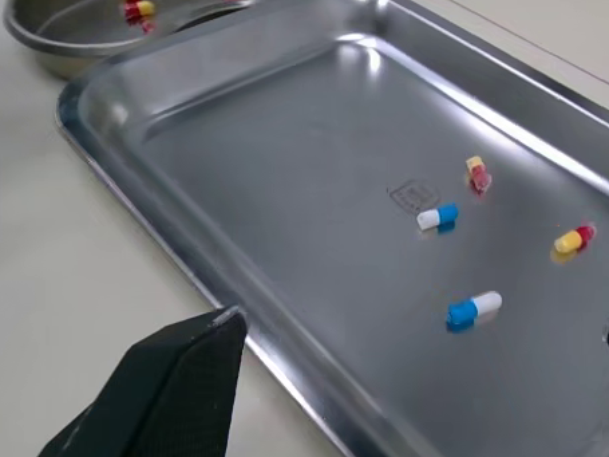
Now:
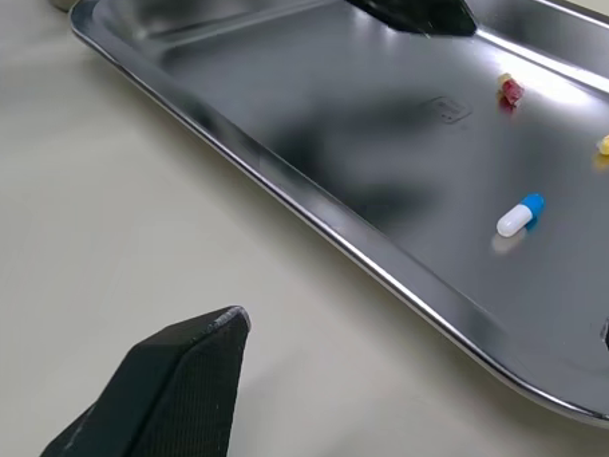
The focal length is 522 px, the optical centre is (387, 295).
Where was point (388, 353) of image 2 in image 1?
out of view
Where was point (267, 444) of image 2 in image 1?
out of view
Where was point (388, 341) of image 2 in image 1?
out of view
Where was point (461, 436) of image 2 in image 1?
out of view
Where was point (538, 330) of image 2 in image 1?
out of view
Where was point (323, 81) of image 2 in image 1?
[299, 163]
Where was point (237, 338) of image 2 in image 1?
on the gripper
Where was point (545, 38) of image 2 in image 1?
[520, 111]
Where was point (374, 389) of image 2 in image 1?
out of view
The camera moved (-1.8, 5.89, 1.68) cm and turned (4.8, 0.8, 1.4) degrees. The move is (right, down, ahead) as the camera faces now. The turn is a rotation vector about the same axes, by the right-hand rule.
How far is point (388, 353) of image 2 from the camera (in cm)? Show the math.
Same point in image 1: out of view, so can't triangulate
Depth: about 14.1 cm
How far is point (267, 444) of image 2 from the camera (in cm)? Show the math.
Same point in image 1: out of view, so can't triangulate
Depth: about 12.2 cm
